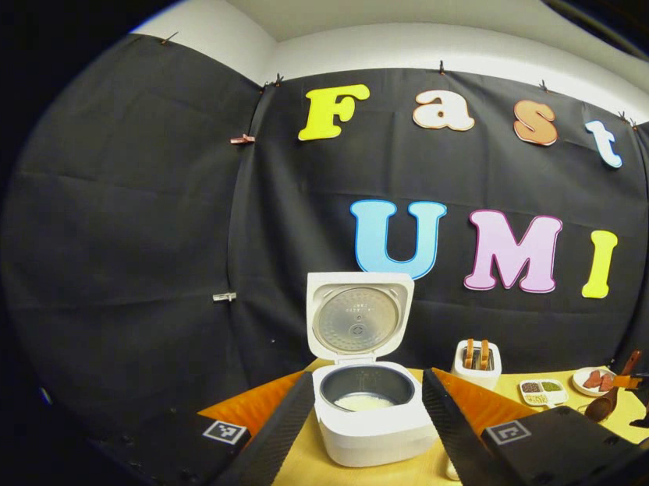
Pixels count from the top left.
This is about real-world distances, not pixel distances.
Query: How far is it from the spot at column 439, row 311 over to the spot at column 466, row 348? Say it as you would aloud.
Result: twenty-one centimetres
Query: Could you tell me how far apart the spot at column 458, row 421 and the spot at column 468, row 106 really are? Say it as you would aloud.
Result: one hundred eight centimetres
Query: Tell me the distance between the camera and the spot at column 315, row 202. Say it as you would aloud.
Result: ninety-six centimetres
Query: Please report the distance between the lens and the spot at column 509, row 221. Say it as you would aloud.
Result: sixty-six centimetres
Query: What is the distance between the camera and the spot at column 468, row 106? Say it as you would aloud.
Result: seventy-two centimetres
